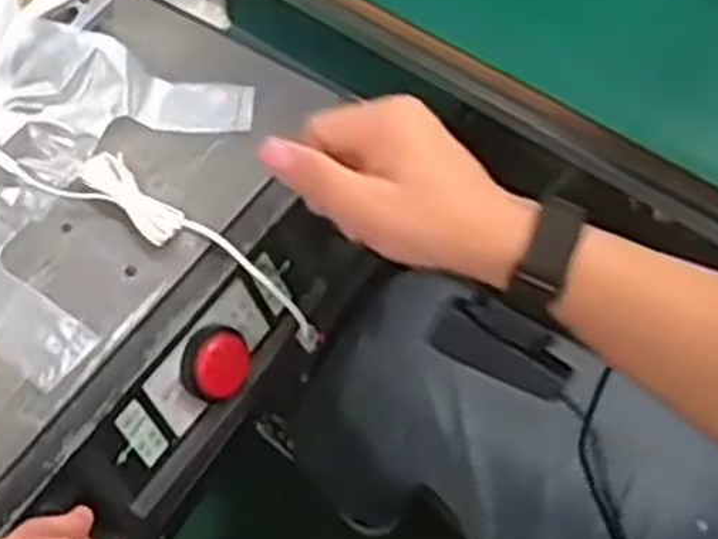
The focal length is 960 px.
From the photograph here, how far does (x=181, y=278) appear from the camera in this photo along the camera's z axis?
0.529m

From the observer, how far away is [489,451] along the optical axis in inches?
27.34

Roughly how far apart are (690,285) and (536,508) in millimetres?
235

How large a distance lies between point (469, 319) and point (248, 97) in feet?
0.646

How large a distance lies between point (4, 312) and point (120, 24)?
22.9 cm

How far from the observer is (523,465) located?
2.243 ft

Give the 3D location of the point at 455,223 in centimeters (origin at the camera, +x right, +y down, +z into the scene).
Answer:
(4.6, -2.4, 50.4)

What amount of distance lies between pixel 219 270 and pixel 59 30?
18.3cm

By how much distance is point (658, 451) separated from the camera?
66.9 cm

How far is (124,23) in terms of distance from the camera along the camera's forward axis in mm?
625

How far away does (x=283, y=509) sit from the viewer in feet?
4.014

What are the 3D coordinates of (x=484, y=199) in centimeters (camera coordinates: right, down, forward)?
(6.1, -3.7, 51.3)

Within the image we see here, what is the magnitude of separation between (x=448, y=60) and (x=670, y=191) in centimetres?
15.5

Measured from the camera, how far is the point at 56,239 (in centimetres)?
53.1

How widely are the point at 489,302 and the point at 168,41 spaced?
27.7 cm

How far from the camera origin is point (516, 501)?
0.689 metres

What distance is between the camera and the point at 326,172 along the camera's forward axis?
1.650 feet

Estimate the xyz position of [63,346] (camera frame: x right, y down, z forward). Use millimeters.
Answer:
(-157, 42, 495)
